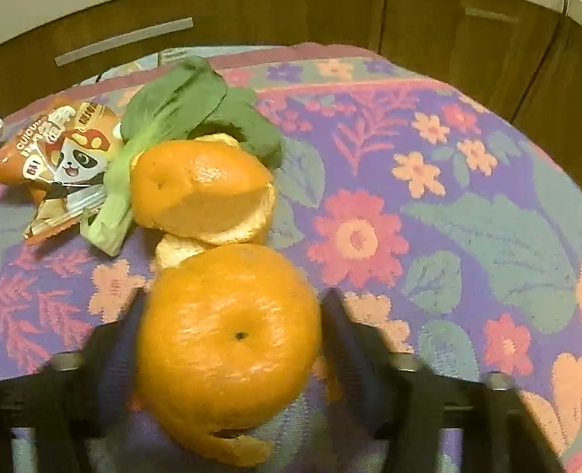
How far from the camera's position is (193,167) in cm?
12.0

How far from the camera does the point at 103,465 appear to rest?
0.297 feet

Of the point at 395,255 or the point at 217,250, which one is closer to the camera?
the point at 217,250

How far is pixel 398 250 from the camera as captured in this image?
146mm

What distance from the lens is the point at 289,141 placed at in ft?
0.604

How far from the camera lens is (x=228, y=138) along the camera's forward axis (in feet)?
0.484

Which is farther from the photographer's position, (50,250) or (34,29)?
(34,29)

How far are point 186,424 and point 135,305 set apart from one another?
40 mm

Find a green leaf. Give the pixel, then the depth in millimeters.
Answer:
(190, 99), 158 millimeters

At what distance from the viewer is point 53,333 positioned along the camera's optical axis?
0.119 metres

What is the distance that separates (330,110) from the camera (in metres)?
0.201

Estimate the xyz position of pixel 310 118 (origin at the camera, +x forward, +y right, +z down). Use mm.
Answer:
(197, 13, -71)

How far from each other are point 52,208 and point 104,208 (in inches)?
1.20

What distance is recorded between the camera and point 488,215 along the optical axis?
15.6 centimetres

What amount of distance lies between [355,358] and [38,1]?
0.348 m

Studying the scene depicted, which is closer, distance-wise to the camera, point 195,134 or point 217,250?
point 217,250

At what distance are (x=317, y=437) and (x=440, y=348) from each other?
0.191 ft

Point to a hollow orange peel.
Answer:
(229, 345)

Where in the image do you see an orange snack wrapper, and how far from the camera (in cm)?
(65,148), 14.3 cm

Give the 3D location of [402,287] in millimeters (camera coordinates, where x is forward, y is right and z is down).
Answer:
(136, 47, 22)
